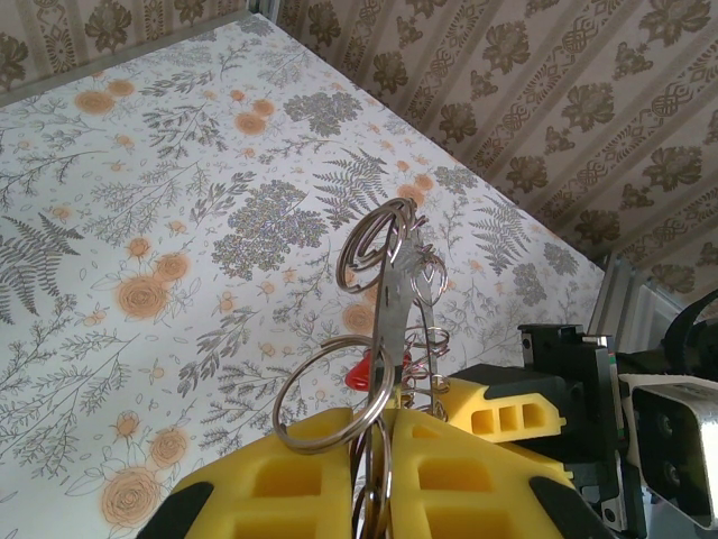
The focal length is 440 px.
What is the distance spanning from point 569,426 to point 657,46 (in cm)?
53.5

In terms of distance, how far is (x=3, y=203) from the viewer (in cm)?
41.8

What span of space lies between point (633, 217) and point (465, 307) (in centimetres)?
33.2

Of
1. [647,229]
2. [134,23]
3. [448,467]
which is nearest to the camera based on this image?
[448,467]

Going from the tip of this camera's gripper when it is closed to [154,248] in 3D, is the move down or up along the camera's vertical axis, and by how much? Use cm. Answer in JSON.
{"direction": "up", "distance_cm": 5.6}

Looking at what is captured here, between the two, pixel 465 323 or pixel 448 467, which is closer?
pixel 448 467

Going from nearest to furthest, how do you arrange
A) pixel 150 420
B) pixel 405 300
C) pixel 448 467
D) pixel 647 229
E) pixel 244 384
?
pixel 448 467 < pixel 405 300 < pixel 150 420 < pixel 244 384 < pixel 647 229

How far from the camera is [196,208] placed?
48.8cm

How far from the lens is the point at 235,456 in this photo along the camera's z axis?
7.2cm

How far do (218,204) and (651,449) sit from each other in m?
0.456

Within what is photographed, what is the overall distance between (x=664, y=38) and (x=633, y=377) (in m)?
0.508

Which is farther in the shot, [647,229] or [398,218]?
[647,229]

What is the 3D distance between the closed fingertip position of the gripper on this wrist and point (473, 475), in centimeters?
2.8

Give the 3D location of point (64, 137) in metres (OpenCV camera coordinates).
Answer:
(-0.330, -0.146, 0.478)

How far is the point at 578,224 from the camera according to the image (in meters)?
0.713

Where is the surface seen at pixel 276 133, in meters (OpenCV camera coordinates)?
(-0.117, -0.186, 0.591)

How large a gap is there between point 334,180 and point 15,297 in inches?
14.39

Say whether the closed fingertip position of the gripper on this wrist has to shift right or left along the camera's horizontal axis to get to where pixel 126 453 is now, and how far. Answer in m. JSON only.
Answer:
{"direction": "left", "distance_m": 0.192}

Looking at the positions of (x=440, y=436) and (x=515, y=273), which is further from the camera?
(x=515, y=273)

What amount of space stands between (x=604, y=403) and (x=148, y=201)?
45.9 cm

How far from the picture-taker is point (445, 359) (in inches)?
19.50

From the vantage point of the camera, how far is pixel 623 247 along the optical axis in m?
0.697

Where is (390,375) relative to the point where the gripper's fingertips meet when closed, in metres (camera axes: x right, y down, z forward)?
(0.004, -0.014, -0.009)

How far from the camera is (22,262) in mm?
396

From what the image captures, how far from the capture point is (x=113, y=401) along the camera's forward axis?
0.363m

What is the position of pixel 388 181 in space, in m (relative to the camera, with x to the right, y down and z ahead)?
(0.036, -0.125, 0.617)

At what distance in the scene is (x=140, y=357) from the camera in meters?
0.388
